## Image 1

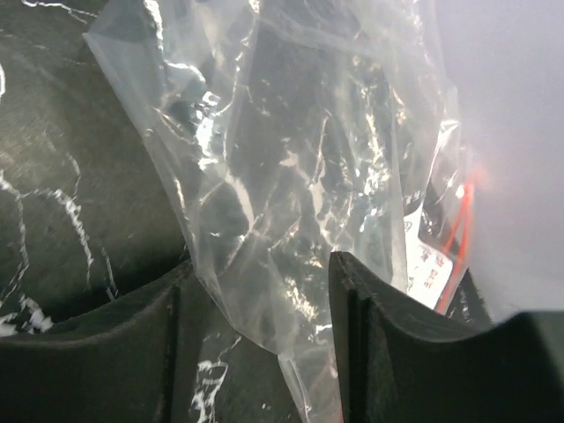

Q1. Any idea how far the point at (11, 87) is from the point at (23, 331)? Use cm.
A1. approx. 7.7 cm

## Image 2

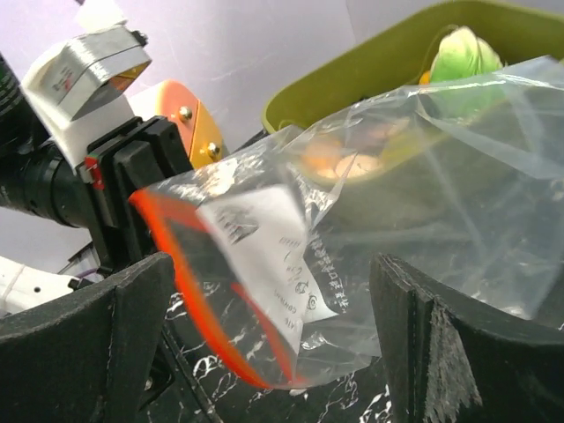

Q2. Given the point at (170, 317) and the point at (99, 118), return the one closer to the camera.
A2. the point at (99, 118)

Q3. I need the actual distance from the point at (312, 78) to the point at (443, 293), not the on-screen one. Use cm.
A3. approx. 55.9 cm

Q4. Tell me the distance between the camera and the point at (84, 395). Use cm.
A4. approx. 8.1 cm

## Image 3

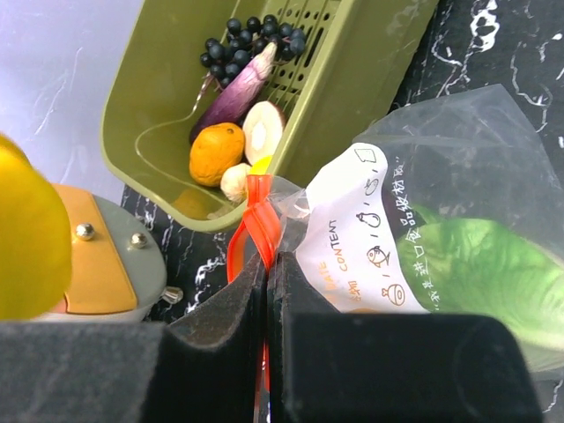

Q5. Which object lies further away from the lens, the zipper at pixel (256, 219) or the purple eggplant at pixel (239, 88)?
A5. the purple eggplant

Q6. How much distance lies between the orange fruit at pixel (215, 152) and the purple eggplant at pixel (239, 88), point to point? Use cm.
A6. approx. 8.3 cm

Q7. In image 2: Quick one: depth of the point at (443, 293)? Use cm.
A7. approx. 9.8 cm

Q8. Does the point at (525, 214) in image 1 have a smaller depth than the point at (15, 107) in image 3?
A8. yes

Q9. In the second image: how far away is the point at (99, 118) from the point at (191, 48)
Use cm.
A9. approx. 58.9 cm

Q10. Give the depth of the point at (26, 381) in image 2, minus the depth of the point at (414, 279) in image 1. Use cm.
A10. -18.3 cm

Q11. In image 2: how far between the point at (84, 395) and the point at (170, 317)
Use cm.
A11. approx. 55.3 cm

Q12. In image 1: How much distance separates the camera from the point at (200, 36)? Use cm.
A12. approx. 16.5 cm

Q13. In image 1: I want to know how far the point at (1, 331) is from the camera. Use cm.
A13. approx. 11.7 cm

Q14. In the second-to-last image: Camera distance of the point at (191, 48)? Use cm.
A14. approx. 74.7 cm

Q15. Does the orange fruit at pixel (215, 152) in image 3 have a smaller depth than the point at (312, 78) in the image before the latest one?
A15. yes

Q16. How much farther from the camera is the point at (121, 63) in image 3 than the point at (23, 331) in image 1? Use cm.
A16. 30.9 cm

